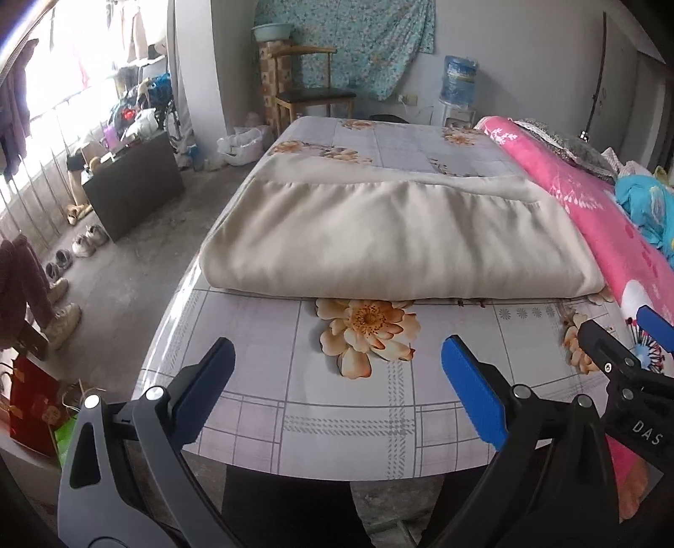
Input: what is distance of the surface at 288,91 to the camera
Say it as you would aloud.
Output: Four feet.
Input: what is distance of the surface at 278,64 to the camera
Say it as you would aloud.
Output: Four feet.
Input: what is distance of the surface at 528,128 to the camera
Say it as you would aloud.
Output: Two feet.
